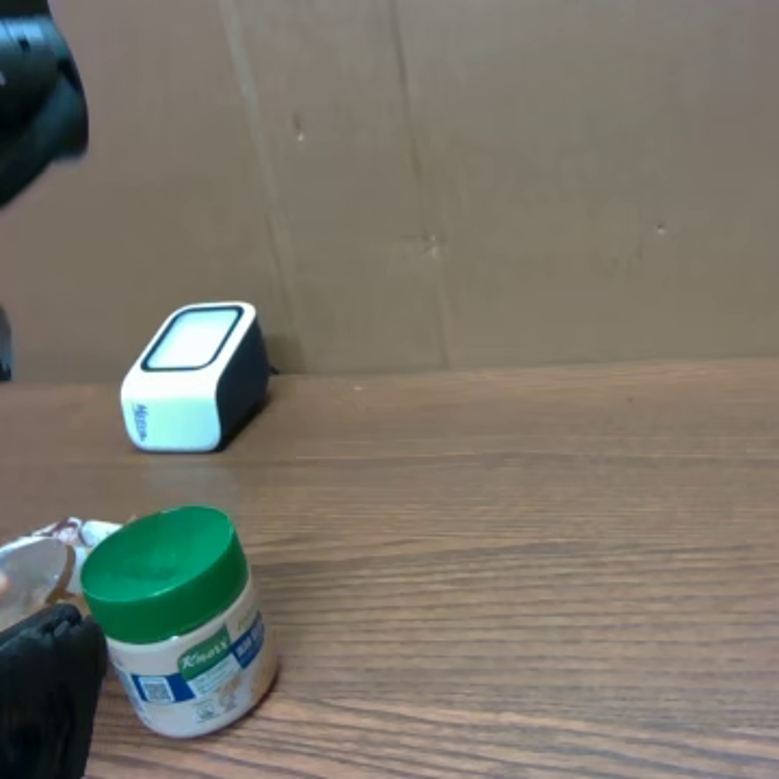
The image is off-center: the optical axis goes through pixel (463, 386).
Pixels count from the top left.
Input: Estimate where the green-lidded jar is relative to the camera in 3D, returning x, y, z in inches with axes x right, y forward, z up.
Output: (-4.7, 11.2, -3.7)
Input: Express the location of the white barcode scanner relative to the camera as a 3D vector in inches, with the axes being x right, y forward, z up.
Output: (-8.6, 22.3, 0.4)
